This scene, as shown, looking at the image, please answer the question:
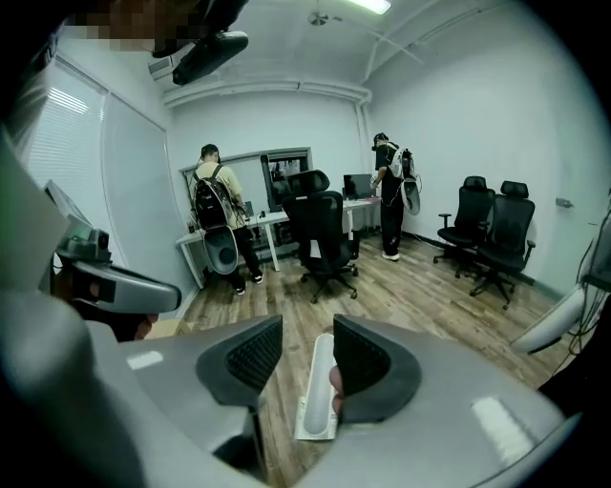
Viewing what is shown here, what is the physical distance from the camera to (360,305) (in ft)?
3.976

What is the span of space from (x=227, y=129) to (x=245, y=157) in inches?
22.31

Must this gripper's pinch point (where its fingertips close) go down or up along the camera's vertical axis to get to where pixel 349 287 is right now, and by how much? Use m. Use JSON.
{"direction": "down", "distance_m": 0.351}

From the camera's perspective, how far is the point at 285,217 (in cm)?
178.9

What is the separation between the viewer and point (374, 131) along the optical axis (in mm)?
2303

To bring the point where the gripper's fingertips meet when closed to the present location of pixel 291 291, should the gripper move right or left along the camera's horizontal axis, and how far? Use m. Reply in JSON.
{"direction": "left", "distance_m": 0.134}

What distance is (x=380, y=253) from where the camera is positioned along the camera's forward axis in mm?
2078

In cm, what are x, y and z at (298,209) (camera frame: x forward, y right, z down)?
(105.3, -4.4, -27.0)

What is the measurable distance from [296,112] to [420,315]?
3236 mm

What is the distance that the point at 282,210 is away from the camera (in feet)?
7.721

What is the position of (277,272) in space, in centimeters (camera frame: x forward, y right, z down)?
(201.5, -38.3, 38.1)

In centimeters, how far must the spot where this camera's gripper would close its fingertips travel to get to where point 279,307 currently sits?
138.4

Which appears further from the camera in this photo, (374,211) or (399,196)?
(374,211)

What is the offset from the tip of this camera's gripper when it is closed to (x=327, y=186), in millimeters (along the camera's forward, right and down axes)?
(824, 167, -454)

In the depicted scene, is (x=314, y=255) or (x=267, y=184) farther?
(x=267, y=184)

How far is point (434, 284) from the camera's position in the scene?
1.213 m

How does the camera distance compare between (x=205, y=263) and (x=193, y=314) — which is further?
(x=205, y=263)

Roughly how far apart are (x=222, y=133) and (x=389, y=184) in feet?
8.493

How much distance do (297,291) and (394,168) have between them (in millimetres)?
1844

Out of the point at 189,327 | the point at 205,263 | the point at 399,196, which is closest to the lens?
the point at 189,327

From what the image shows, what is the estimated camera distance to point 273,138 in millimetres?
2032

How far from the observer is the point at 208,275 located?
2.134 m

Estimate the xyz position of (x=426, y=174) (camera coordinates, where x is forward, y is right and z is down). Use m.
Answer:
(1.774, 1.955, -1.134)

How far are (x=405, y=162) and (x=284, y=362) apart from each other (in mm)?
2339

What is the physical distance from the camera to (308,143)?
7.218ft

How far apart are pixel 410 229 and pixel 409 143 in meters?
1.551

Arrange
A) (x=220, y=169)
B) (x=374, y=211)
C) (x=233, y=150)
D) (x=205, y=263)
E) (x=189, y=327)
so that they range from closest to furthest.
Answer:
1. (x=189, y=327)
2. (x=220, y=169)
3. (x=233, y=150)
4. (x=205, y=263)
5. (x=374, y=211)
